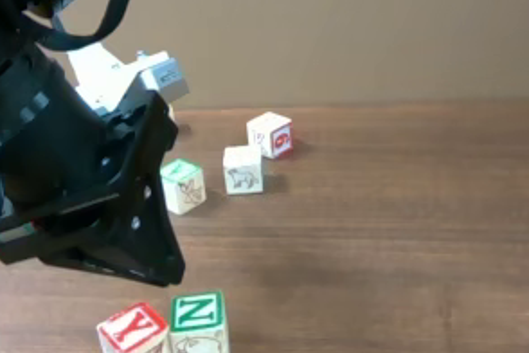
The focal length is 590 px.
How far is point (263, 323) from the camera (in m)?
0.354
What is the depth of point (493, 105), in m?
0.607
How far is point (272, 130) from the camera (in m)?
0.533
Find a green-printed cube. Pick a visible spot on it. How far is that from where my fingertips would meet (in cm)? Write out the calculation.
Where the fingertips would meet: at (271, 336), depth ≈ 9.5 cm
Green-printed cube: at (200, 337), depth ≈ 31.8 cm
Ahead = object depth - fingertip depth = 31.8 - 9.5 = 22.3 cm
Right of the fingertips ≈ -3.9 cm
Down from the fingertips ≈ 8.3 cm
Distance = √(ahead² + right² + down²) = √(22.3² + (-3.9)² + 8.3²) = 24.1 cm
